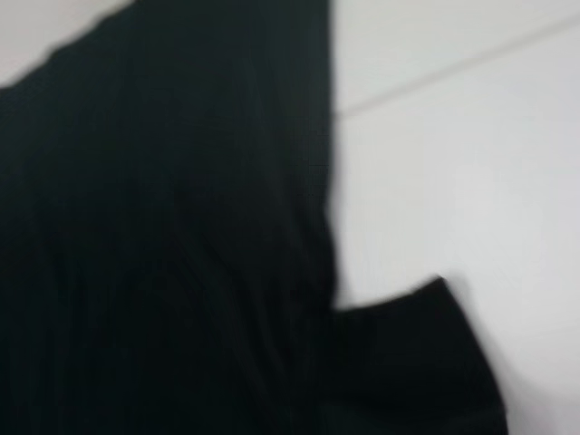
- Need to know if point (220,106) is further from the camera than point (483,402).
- yep
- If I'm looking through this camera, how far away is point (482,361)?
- Point (482,361) sits about 258mm away.
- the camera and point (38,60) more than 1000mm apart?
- nope
